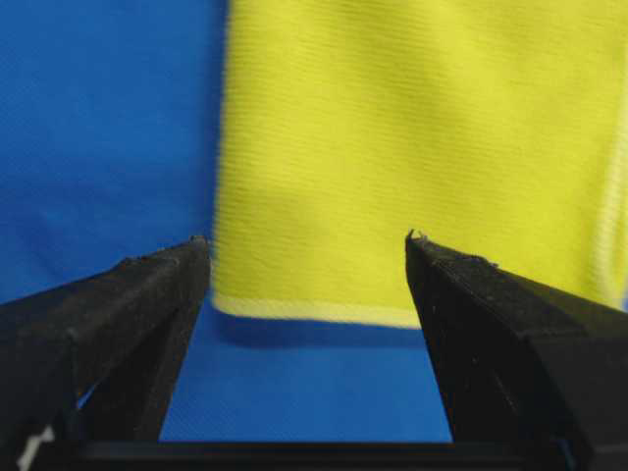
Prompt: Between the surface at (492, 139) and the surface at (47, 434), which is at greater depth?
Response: the surface at (492, 139)

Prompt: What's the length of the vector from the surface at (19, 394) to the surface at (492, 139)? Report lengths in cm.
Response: ~16.2 cm

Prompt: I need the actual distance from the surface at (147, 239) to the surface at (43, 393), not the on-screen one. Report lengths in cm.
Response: ~10.2 cm

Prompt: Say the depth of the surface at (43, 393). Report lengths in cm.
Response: ~8.9 cm

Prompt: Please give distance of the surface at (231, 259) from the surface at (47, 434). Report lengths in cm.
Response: ~10.1 cm

